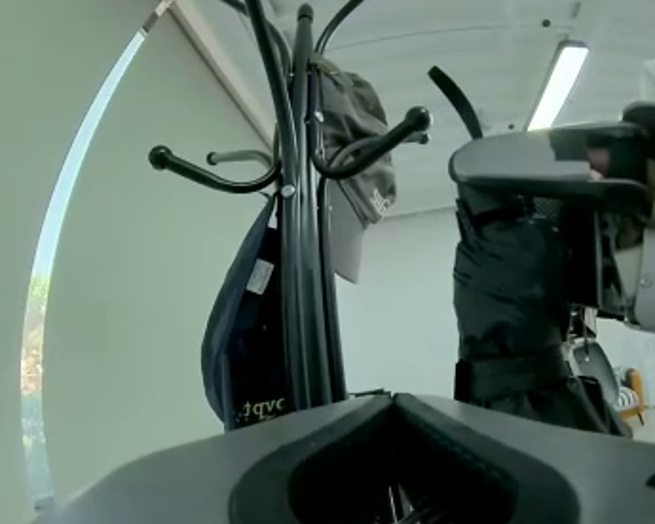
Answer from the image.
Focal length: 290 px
Point to a coat stand.
column 297, row 242
For this image, determine the depth of the spot at column 272, row 124.
about 1.737m
Do you see a dark bag anywhere?
yes
Is the spot at column 276, row 492 nearer the camera than the spot at column 414, row 357 is?
yes
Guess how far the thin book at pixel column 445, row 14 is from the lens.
not visible
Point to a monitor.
not found
